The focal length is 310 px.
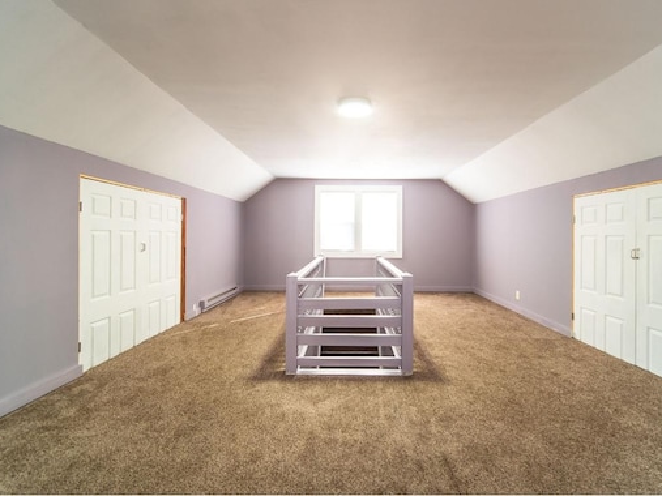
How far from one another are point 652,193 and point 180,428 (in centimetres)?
424

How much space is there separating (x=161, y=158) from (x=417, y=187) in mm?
4764

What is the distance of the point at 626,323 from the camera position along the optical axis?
9.26 feet

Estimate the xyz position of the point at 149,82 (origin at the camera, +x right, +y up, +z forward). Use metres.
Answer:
(-1.44, 1.34, 2.67)

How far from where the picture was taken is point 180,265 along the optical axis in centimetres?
467

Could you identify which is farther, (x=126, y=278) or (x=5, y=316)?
(x=126, y=278)

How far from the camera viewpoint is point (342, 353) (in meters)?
4.05

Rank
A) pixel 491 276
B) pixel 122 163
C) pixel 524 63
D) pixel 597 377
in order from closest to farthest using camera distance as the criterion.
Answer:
1. pixel 524 63
2. pixel 597 377
3. pixel 122 163
4. pixel 491 276

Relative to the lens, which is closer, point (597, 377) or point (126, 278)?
point (597, 377)

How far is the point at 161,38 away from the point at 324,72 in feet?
3.44

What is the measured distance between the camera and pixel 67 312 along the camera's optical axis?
112 inches

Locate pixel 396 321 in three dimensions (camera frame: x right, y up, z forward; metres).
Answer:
(0.62, -0.68, 2.79)

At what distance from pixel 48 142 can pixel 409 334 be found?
10.9 feet

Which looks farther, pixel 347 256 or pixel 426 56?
pixel 347 256

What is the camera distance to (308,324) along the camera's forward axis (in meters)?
2.80

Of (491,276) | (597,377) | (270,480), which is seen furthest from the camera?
(491,276)

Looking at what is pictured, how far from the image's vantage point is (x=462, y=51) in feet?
6.48

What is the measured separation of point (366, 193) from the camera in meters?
6.74

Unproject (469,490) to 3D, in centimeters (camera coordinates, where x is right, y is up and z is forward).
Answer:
(68, -117, 144)

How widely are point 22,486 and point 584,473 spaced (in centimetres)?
281

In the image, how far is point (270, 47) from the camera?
207cm

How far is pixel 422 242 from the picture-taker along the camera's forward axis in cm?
662

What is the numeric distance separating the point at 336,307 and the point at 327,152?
8.77ft
